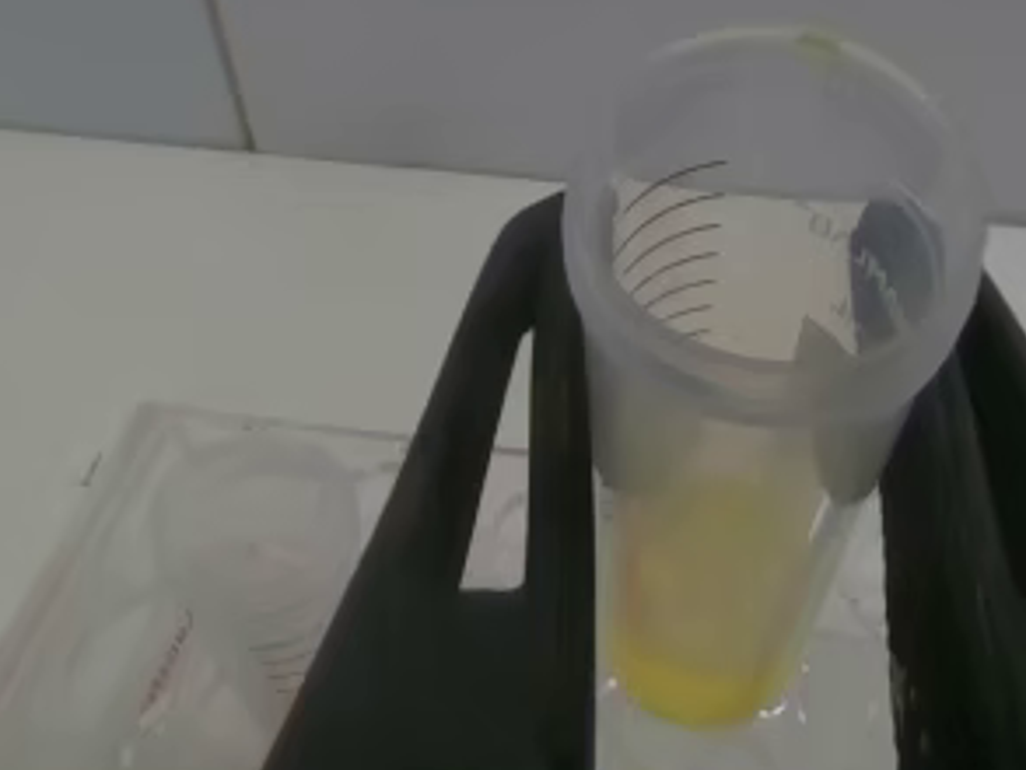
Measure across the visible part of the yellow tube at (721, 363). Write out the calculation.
Actual span ≈ 3.1 cm
Opposite edges: (571, 290), (892, 447)
Span in the image = √((892 - 571)² + (447 - 290)²) = 357 px
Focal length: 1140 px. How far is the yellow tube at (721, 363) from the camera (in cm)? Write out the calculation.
Depth = focal length · actual span / span in the image = 1140 · 3.1 / 357 = 9.9 cm
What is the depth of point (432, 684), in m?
0.074
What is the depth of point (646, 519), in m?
0.114
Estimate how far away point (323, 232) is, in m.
0.415
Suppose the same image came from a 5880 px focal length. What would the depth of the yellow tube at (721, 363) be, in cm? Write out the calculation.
Depth = focal length · actual span / span in the image = 5880 · 3.1 / 357 = 51.1 cm
